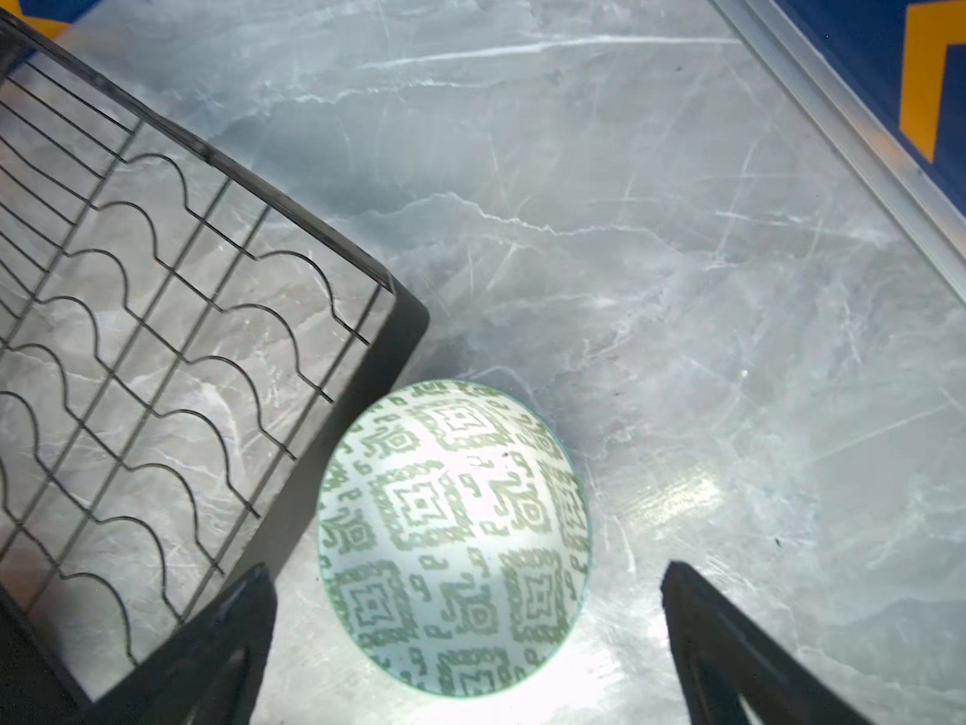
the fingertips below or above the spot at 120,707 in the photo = above
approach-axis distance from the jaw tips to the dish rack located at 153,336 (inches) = 7.5
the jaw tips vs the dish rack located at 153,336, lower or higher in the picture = lower
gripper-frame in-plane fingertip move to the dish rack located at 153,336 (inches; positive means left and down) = (+8.6, +1.0)
